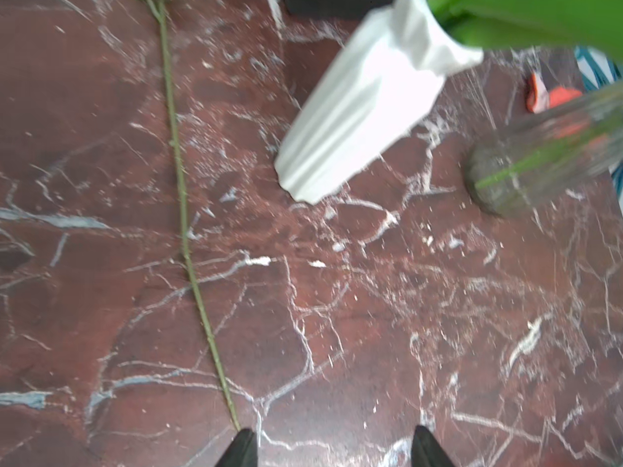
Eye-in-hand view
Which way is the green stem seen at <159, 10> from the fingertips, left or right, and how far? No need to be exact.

Left: 144 millimetres

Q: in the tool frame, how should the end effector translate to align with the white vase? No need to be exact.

Right: 23 millimetres; up: 77 millimetres

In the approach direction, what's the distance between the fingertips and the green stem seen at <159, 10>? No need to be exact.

Around 271 millimetres

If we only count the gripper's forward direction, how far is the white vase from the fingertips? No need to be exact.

Around 136 millimetres

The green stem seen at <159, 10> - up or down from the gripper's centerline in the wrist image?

Up

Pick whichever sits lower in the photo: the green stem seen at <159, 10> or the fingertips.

The fingertips

